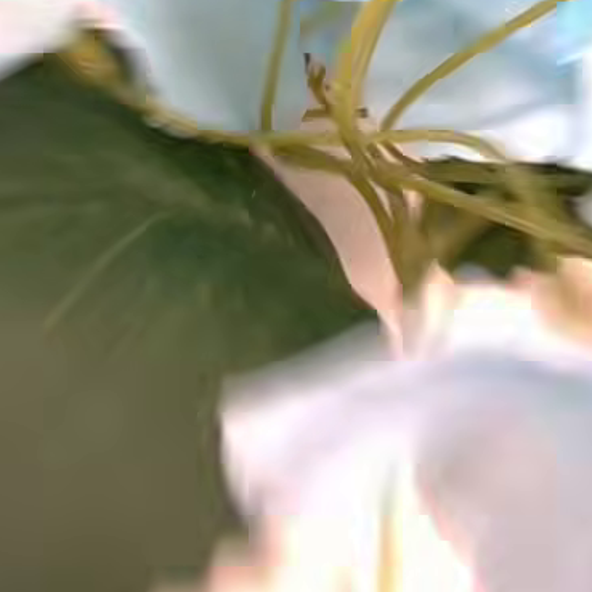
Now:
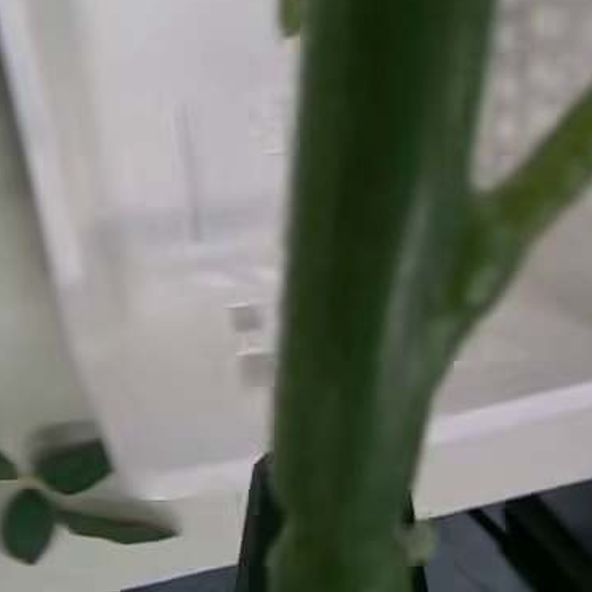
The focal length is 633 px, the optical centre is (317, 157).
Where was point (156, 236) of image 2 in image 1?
out of view
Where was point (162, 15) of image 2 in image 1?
out of view
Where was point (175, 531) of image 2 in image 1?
out of view
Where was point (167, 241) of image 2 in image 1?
out of view
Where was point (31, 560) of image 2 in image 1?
out of view
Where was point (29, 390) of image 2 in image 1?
out of view
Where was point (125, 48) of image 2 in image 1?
out of view
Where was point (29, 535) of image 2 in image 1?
out of view
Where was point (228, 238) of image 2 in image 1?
out of view
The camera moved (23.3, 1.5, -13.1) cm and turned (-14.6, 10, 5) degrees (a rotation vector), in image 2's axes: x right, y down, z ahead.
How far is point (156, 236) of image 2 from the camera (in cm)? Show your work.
Same point in image 1: out of view, so can't triangulate
Depth by eye ≈ 33.3 cm
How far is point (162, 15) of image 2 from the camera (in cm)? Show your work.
Same point in image 1: out of view, so can't triangulate
Depth by eye ≈ 30.1 cm
